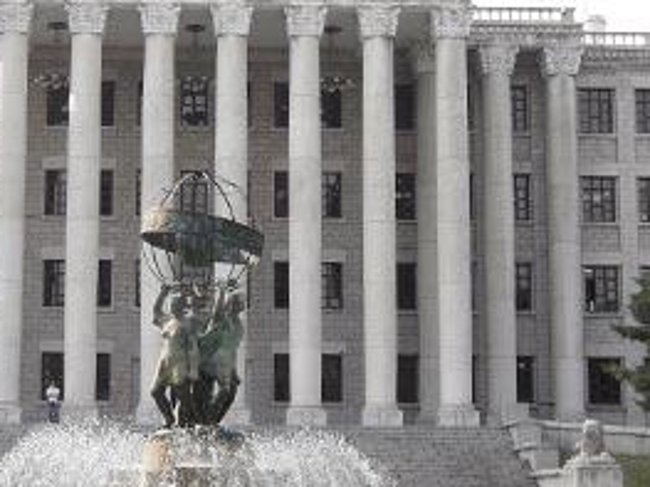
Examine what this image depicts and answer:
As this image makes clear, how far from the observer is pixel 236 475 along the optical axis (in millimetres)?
14632

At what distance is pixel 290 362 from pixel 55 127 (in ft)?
42.9

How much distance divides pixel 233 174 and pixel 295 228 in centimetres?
274

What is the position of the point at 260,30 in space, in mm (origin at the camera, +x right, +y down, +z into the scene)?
(-2368, -7706, 50042)

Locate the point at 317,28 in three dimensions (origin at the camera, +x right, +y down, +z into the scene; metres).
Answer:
(-0.30, -7.23, 46.73)

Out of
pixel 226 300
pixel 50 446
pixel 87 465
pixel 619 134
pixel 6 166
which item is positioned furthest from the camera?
pixel 619 134

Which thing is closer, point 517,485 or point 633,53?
point 517,485

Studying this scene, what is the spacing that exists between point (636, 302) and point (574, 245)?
1244 cm

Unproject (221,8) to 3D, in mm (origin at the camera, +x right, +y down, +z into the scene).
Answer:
(-3500, -7860, 46041)

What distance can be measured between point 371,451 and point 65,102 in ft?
64.8

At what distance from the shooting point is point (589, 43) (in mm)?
55332

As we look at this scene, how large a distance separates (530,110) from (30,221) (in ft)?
64.4

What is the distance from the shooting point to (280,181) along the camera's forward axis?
52.1 meters

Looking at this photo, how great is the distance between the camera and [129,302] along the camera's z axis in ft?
164

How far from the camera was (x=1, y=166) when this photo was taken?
44.0 metres

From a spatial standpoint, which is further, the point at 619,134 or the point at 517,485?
the point at 619,134

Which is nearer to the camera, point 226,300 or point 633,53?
point 226,300

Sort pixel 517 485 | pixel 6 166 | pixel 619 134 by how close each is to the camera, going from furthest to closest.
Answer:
1. pixel 619 134
2. pixel 6 166
3. pixel 517 485

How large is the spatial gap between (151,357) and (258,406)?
21.9 feet

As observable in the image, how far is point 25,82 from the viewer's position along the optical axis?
45517mm

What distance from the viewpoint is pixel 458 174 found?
4687 centimetres

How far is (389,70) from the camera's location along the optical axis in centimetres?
4702

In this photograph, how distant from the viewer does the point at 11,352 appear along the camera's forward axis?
43153mm
